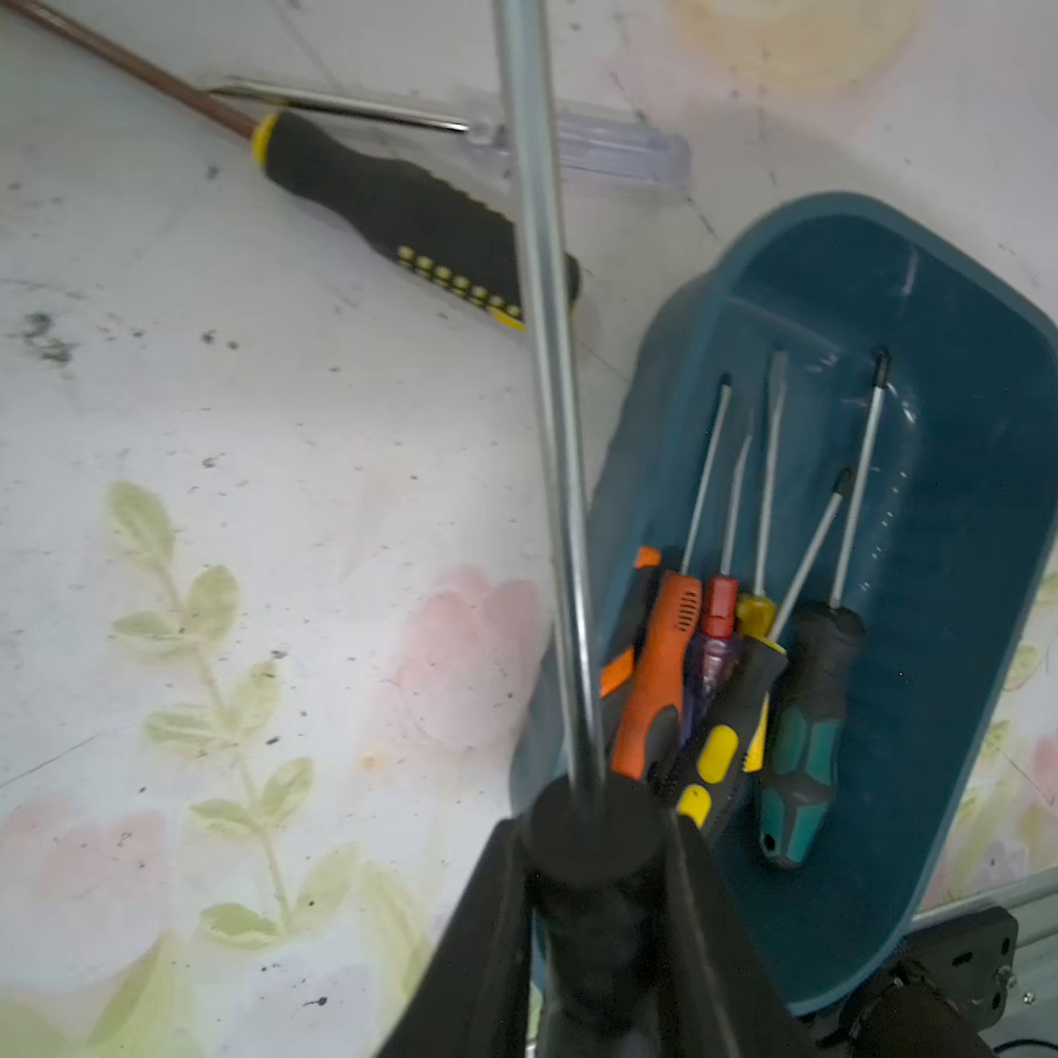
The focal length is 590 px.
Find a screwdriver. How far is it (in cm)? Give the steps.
Location: (800, 777)
Endpoints: (780, 867), (885, 351)
Span in the image = sqrt((885 - 780)^2 + (867 - 351)^2) = 527 px
Real span ≈ 20.6 cm
Depth = focal length * real span / span in the image = 590 * 20.6 / 527 = 23.1 cm
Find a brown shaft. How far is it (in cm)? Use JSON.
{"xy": [123, 56], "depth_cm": 15.5}
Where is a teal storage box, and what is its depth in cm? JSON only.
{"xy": [835, 280], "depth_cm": 20.7}
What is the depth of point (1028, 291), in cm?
27.7
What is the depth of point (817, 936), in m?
0.235
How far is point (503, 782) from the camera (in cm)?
23.1
